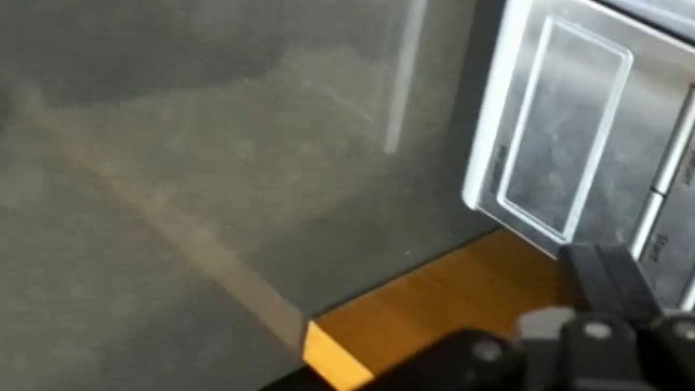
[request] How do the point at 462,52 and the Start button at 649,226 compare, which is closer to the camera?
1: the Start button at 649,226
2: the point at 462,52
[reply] 1
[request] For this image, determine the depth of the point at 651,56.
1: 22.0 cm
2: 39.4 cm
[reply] 1
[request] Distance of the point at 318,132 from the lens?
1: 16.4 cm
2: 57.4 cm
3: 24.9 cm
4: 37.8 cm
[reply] 3
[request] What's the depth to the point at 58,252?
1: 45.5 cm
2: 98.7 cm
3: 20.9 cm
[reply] 3
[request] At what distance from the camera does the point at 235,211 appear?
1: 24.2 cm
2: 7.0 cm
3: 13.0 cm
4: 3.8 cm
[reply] 1
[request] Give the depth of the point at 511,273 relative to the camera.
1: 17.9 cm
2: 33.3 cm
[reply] 2
